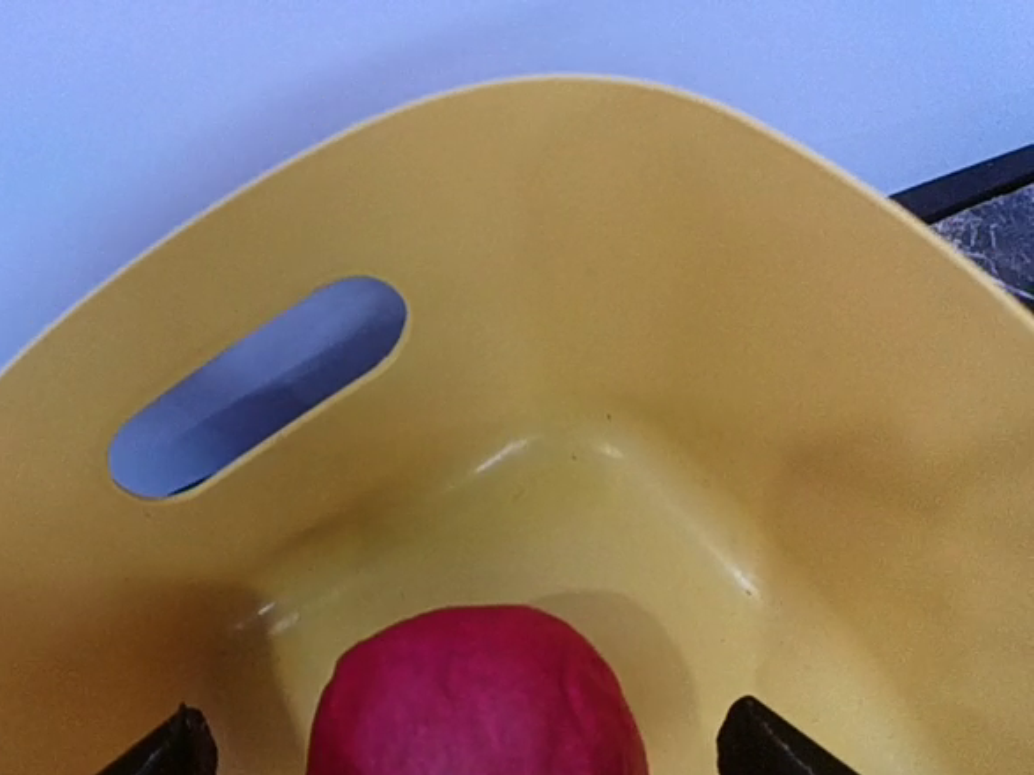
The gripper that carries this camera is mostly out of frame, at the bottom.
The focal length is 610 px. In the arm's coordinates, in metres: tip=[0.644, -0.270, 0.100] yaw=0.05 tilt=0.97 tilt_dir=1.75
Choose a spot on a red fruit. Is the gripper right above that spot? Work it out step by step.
Red fruit: at (476, 726)
Where the gripper would land: (469, 745)
Gap right in the picture: about 0.002 m
Gap up in the picture: about 0.003 m
Picture right, in the arm's axes = (cos(yaw), sin(yaw)) = (cos(0.05), sin(0.05)) = (0.999, 0.050)
Picture up, in the arm's axes = (-sin(yaw), cos(yaw)) = (-0.050, 0.999)
Move = gap right * picture right + gap up * picture up = 0.002 * (0.999, 0.050) + 0.003 * (-0.050, 0.999) = (0.002, 0.003) m
Target = tip + move = (0.644, -0.270) + (0.002, 0.003) = (0.646, -0.267) m
Distance to move = sqrt(0.002^2 + 0.003^2) = 0.004 m
Lined up (within 0.02 m)? 0.004 < 0.02, so yes
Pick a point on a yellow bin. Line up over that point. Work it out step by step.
Yellow bin: at (694, 405)
Where the gripper would land: (469, 745)
Gap right in the picture: about 0.056 m
Gap up in the picture: about 0.078 m
Picture right, in the arm's axes = (cos(yaw), sin(yaw)) = (cos(0.05), sin(0.05)) = (0.999, 0.050)
Picture up, in the arm's axes = (-sin(yaw), cos(yaw)) = (-0.050, 0.999)
Move = gap right * picture right + gap up * picture up = 0.056 * (0.999, 0.050) + 0.078 * (-0.050, 0.999) = (0.052, 0.081) m
Target = tip + move = (0.644, -0.270) + (0.052, 0.081) = (0.696, -0.189) m
Distance to move = sqrt(0.052^2 + 0.081^2) = 0.096 m
Already lined up (within 0.02 m)? 0.096 >= 0.02, so no
